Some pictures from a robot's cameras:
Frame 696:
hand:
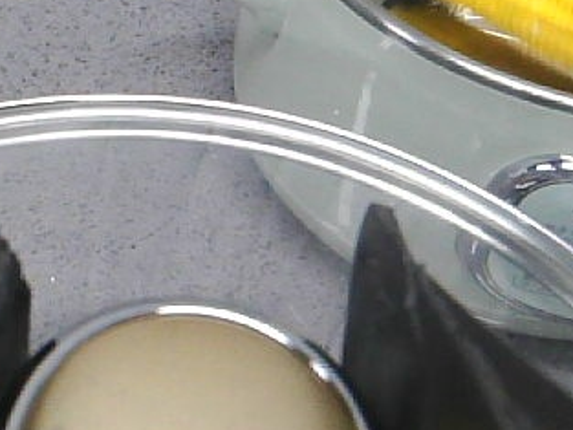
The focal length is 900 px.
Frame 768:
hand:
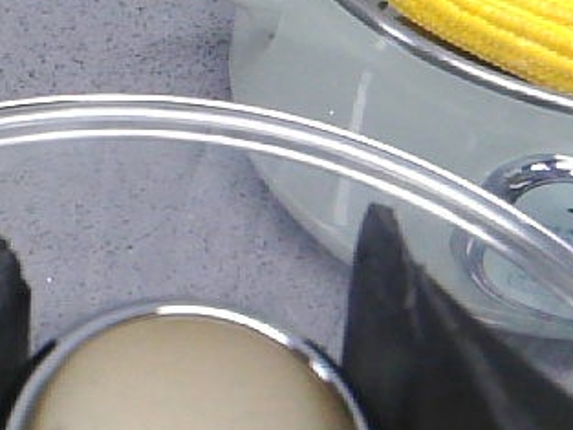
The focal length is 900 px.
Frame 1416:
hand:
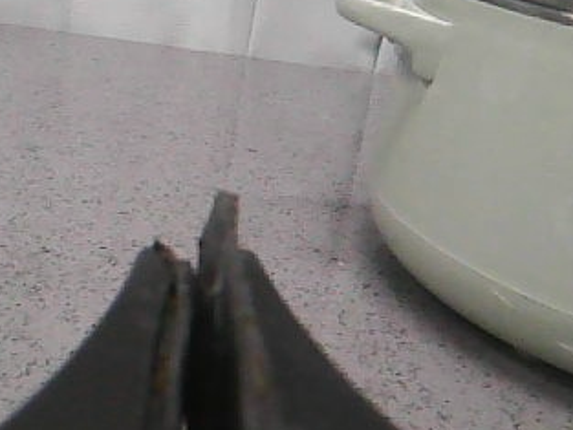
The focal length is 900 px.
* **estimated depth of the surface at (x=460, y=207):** 34.3 cm
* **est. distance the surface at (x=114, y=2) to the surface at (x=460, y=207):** 50.3 cm
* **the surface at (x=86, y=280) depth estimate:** 35.9 cm
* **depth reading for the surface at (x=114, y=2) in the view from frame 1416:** 76.1 cm
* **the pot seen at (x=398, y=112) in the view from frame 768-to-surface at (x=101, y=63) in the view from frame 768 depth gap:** 15.2 cm
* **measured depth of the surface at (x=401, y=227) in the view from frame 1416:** 37.3 cm
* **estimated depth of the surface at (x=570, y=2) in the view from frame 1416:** 30.6 cm
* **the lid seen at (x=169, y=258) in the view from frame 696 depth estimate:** 37.2 cm
